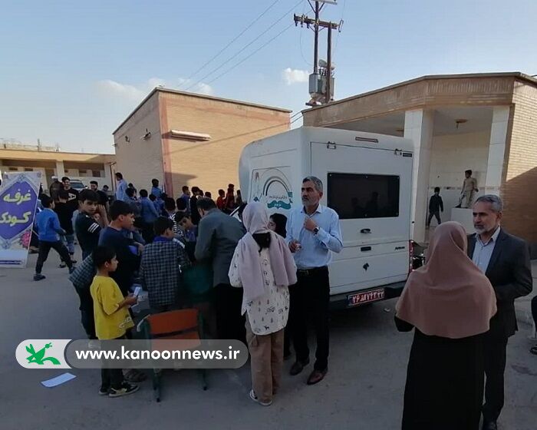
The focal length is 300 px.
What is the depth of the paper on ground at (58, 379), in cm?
300.2
